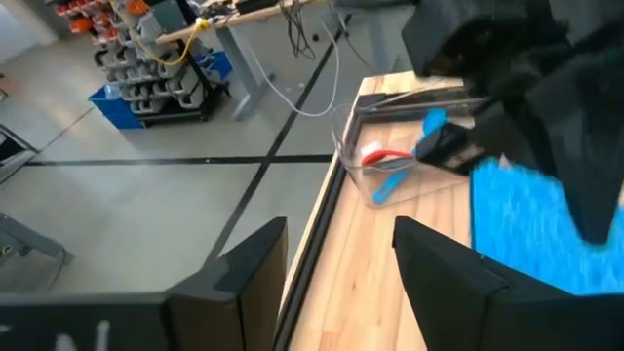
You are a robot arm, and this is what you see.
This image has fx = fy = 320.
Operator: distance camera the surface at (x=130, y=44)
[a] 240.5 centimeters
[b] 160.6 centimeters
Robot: a
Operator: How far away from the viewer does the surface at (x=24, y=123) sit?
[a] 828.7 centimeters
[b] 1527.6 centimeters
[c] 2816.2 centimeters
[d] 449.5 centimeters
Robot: d
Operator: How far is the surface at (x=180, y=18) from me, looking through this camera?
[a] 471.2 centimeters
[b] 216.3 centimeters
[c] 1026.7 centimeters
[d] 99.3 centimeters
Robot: b
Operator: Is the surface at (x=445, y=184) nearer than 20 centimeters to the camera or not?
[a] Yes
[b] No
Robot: b
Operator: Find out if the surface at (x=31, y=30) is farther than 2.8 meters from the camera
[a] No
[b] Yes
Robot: b
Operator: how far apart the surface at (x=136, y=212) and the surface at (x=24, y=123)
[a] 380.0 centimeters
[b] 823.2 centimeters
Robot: a
